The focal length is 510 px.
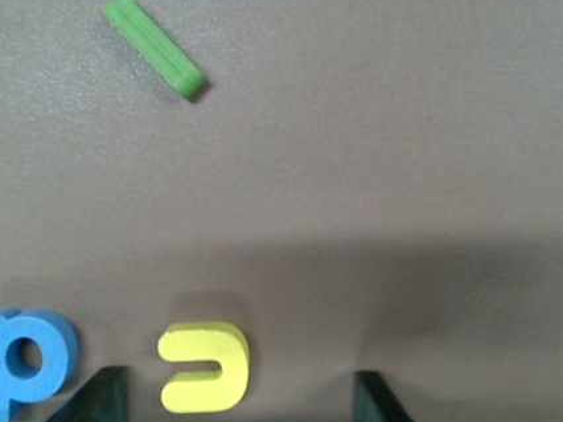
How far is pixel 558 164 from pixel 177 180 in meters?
0.106

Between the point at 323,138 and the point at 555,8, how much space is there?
2.87 inches

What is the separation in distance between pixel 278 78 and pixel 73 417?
100 millimetres

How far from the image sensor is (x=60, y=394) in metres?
0.148

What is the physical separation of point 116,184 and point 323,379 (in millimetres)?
80

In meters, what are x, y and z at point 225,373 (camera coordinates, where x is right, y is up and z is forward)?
(-0.015, -0.044, 0.139)

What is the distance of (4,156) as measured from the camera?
0.143 metres

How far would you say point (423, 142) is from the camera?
0.142 meters

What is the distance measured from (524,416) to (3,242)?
0.515ft

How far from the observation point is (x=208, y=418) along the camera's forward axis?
0.149 metres

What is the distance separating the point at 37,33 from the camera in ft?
0.460

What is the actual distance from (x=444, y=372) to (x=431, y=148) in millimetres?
64

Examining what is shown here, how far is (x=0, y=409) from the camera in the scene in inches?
5.49

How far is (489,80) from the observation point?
140 mm

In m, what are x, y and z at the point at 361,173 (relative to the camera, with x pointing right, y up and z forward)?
(0.022, 0.010, 0.143)

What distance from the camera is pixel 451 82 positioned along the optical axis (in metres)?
0.140

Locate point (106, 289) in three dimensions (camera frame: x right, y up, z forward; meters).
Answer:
(-0.050, -0.022, 0.146)

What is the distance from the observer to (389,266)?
0.145 m
